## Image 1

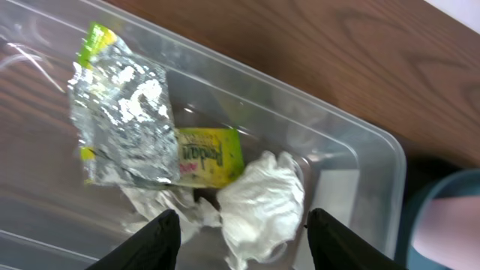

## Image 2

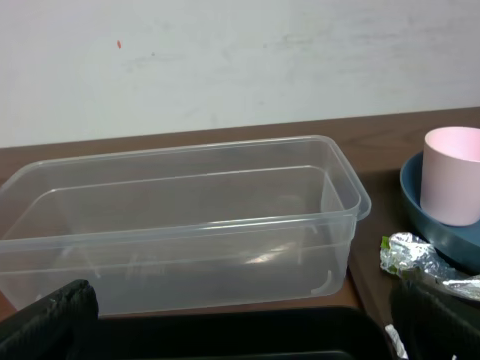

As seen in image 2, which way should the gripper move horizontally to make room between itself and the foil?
Left
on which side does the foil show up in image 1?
Left
